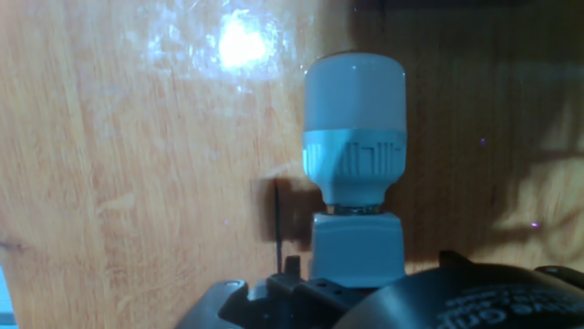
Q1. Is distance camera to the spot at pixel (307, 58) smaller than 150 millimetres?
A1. no

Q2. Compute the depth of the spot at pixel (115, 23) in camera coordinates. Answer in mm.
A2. 209 millimetres

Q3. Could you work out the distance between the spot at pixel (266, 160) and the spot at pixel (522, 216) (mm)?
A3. 156 millimetres

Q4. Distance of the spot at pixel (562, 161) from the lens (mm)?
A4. 238 millimetres

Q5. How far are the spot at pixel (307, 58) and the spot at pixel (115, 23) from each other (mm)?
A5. 98 millimetres

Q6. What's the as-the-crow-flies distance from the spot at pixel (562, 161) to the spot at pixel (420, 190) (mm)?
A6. 83 millimetres

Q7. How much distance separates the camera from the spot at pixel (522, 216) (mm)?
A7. 248 millimetres

